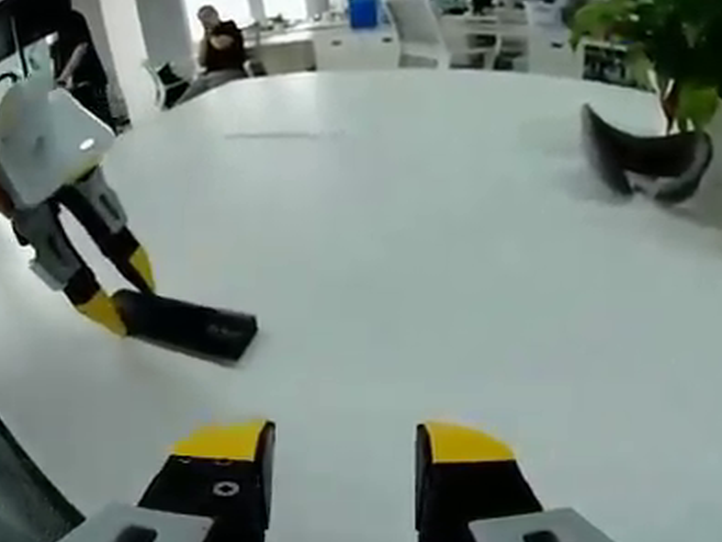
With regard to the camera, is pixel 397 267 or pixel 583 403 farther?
pixel 397 267

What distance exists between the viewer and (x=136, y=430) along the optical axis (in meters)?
0.20

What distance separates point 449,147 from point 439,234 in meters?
0.20

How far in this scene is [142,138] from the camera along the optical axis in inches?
29.57

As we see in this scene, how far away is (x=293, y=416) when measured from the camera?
0.704 ft

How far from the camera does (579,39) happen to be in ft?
1.30

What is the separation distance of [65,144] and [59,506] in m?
0.23

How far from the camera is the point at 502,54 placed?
2.36m

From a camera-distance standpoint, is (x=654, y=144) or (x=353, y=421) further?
(x=654, y=144)

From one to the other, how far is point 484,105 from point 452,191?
35.4cm

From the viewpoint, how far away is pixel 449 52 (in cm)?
171.4

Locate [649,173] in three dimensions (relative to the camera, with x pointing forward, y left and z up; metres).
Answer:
(0.351, -0.339, 0.103)

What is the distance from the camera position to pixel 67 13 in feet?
3.69

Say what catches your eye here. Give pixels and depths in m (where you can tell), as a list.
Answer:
- remote (186, 326): 0.259 m
- plant (704, 32)

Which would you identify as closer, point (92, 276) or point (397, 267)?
point (92, 276)

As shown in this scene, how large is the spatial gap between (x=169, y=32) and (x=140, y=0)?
1.528 ft

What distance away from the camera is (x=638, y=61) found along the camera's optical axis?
35.0cm

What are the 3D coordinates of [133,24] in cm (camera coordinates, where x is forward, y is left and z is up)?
(256.2, 207.5, 221.8)
